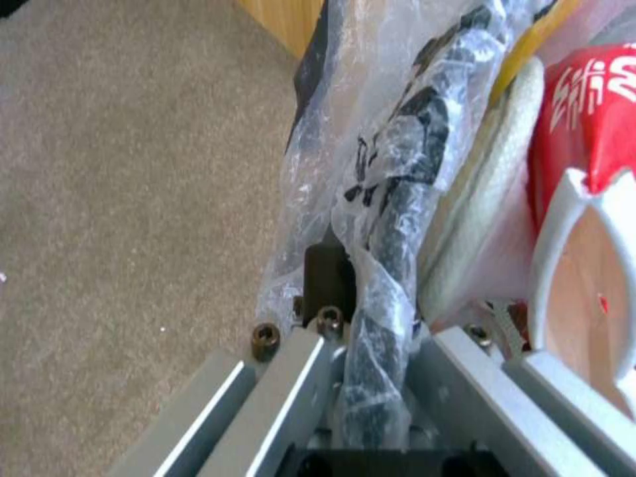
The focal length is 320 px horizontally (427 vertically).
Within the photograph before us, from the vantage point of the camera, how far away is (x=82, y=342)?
362 mm

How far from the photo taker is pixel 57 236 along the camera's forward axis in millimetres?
403

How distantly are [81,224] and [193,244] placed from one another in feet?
0.484

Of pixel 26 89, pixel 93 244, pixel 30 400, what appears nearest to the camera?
pixel 30 400

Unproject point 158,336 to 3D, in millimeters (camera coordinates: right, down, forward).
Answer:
(-178, 80, 365)

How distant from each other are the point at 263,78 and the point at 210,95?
0.080 metres

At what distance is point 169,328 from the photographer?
1.207 ft

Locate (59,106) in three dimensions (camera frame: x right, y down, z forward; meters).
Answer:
(-0.375, -0.148, 0.469)

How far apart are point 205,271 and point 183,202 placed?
0.265 ft

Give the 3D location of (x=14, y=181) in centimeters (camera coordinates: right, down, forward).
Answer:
(-40.3, -6.0, 43.0)

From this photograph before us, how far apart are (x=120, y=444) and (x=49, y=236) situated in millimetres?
222

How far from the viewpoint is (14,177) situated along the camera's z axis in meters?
0.431

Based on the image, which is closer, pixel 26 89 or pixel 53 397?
pixel 53 397

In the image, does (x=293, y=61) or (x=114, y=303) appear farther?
(x=293, y=61)

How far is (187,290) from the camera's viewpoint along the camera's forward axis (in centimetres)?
38.2

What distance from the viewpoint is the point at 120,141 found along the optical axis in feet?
1.473

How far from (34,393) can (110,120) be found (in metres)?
0.278

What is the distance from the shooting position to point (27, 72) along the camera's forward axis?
492mm

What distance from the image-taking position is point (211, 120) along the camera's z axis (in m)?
0.461

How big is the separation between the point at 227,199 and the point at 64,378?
0.232 metres

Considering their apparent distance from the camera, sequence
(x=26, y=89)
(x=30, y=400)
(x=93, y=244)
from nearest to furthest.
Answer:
(x=30, y=400) < (x=93, y=244) < (x=26, y=89)

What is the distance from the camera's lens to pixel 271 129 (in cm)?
45.7

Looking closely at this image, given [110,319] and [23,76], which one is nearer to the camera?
[110,319]
